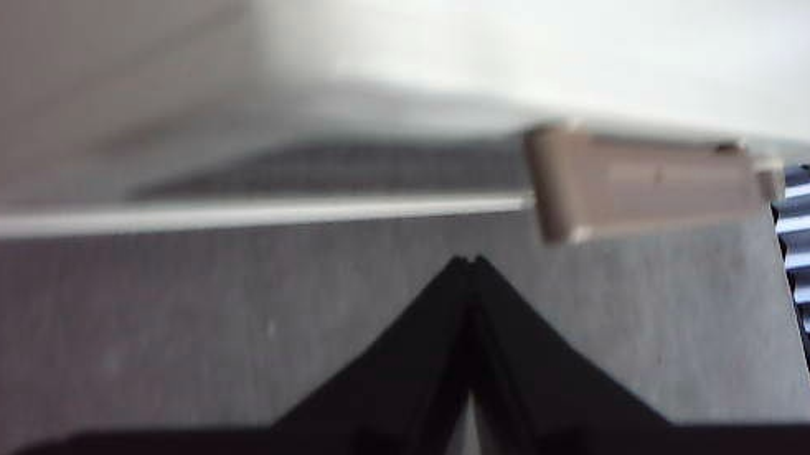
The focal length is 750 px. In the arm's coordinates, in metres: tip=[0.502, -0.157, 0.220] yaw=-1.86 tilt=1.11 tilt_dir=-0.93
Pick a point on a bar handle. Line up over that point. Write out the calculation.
Bar handle: at (645, 195)
Going straight down, the gripper lands at: (0, 401)
Gap right in the picture ≈ 0.073 m
Gap up in the picture ≈ 0.042 m
Picture right, in the arm's axes = (cos(yaw), sin(yaw)) = (cos(-1.86), sin(-1.86)) = (-0.285, -0.958)
Picture up, in the arm's axes = (-sin(yaw), cos(yaw)) = (0.958, -0.285)
Move = gap right × picture right + gap up × picture up = 0.073 × (-0.285, -0.958) + 0.042 × (0.958, -0.285) = (0.019, -0.082) m
Goal = tip + move = (0.502, -0.157) + (0.019, -0.082) = (0.521, -0.239) m
Distance to move = √(0.019² + (-0.082)²) = 0.084 m
Lined up before moving (within 0.02 m)? 0.084 ≥ 0.02, so no
